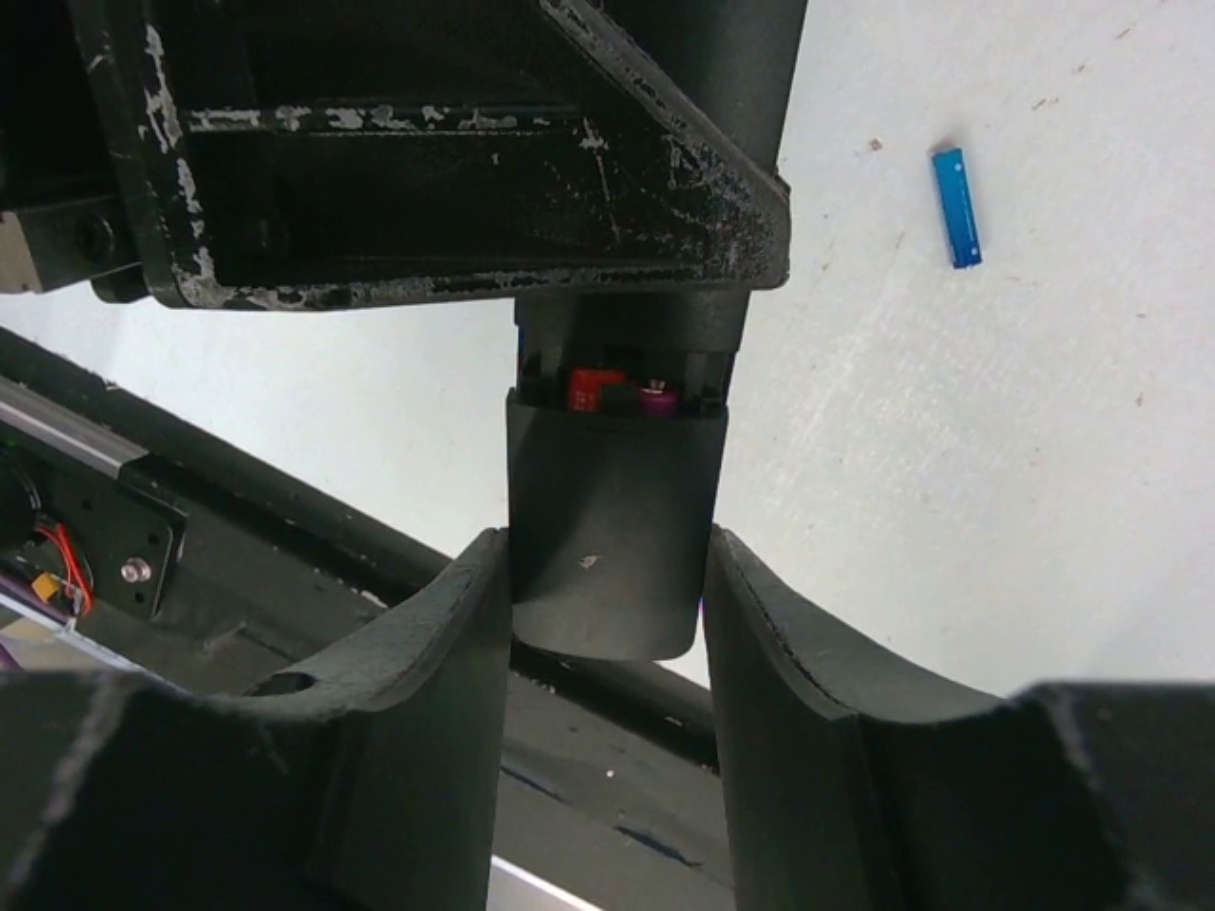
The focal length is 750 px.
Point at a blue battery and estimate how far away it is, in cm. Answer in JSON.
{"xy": [946, 162], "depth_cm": 26.8}
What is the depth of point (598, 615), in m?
0.143
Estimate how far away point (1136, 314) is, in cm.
28.0
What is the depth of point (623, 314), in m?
0.119
